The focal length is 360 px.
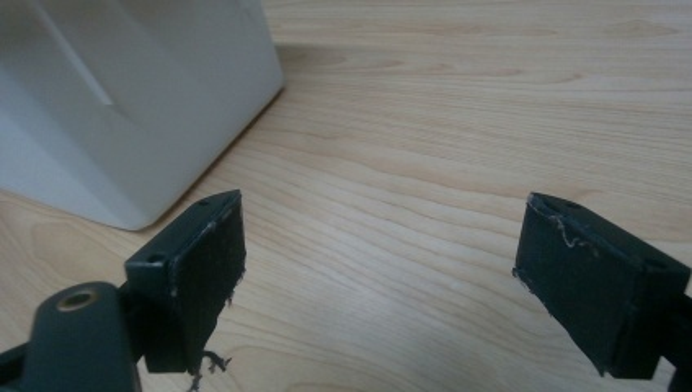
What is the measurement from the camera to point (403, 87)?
0.799 ft

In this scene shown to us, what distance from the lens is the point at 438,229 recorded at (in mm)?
157

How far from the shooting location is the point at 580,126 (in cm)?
18.3

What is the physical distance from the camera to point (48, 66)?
13.6 cm

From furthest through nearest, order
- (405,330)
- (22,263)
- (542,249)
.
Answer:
(22,263) → (405,330) → (542,249)

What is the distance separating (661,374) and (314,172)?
0.159m

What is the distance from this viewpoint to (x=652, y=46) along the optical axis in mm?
219

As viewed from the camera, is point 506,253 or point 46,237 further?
point 46,237

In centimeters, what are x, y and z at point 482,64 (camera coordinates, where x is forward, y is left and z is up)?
(24.3, -9.4, 9.0)

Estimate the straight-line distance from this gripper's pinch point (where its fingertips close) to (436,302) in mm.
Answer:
48

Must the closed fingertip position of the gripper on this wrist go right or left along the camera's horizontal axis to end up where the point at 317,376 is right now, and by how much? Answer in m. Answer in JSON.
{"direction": "left", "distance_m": 0.019}

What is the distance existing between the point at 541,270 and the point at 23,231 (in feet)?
0.921

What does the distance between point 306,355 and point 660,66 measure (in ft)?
0.816

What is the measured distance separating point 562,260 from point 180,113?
18.6 centimetres

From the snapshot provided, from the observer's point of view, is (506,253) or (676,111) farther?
(676,111)

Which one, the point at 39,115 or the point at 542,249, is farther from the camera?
the point at 39,115

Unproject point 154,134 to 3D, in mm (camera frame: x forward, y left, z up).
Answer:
(180, 97, 31)

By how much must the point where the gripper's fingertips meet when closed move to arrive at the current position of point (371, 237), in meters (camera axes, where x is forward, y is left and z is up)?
(0.050, -0.003, -0.013)

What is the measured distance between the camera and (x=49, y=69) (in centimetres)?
13.7

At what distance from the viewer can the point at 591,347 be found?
7.1 cm

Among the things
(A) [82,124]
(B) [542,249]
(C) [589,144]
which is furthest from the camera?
(C) [589,144]

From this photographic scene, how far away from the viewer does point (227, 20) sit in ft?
0.675

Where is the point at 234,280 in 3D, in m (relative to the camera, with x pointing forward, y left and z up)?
(0.089, 0.028, -0.021)

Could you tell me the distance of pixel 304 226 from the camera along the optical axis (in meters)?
0.175

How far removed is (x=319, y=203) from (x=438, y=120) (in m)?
0.089

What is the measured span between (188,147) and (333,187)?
0.086 m

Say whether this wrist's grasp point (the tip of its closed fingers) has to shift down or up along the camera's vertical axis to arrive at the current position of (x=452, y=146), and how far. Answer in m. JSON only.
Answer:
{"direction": "up", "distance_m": 0.033}
